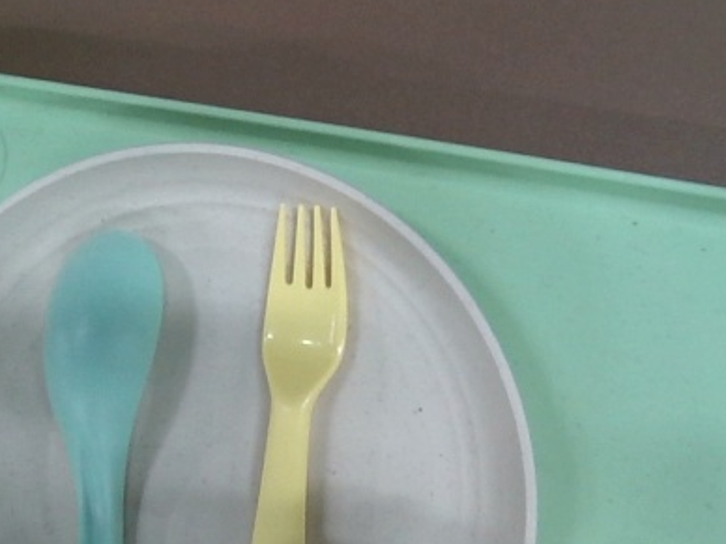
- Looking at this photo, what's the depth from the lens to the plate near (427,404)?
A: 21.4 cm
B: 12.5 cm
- A
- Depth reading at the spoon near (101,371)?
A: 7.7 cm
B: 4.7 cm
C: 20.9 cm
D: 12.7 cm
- C
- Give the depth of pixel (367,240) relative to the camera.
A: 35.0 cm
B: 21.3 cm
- B
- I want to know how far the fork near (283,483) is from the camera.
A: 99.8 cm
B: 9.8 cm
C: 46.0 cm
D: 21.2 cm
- D
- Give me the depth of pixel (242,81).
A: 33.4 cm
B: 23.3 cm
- B
